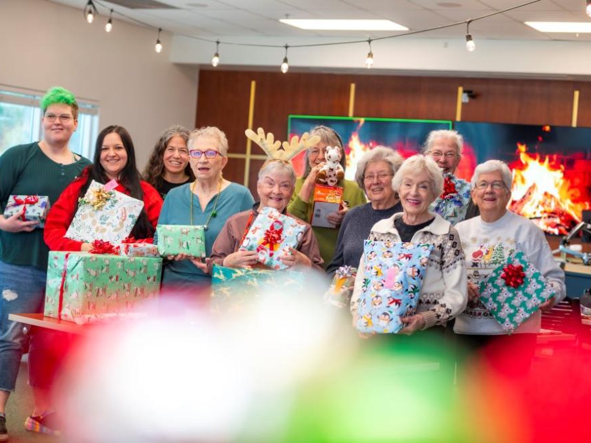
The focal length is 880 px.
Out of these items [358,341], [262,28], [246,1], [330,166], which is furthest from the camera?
[262,28]

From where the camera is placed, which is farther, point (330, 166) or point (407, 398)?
point (330, 166)

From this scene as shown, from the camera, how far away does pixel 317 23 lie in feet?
30.8

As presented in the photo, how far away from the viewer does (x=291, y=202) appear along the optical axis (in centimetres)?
437

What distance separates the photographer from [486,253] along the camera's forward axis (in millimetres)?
3907

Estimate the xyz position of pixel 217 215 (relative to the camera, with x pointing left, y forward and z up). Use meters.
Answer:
(0.37, 4.13, 0.03)

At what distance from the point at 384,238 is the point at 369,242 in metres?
0.07

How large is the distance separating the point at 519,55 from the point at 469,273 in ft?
20.0

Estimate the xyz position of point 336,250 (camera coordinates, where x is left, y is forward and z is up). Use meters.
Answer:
(-0.18, 3.95, -0.13)

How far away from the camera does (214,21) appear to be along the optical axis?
31.6ft

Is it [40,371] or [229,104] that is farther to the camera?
[229,104]

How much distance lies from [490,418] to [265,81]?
7772 millimetres

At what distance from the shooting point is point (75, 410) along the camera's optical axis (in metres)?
4.79

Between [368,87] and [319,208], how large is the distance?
6.83 m

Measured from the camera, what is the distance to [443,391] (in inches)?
144

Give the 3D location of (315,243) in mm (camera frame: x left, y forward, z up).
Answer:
(-87, 3810, -95)

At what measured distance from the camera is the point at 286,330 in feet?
12.1

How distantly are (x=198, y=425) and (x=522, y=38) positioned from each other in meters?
6.74

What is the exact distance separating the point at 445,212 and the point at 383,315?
1.08 metres

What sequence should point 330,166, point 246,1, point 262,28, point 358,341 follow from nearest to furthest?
1. point 358,341
2. point 330,166
3. point 246,1
4. point 262,28

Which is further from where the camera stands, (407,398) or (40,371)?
(40,371)

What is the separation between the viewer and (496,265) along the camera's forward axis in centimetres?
388

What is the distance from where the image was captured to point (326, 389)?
367 cm
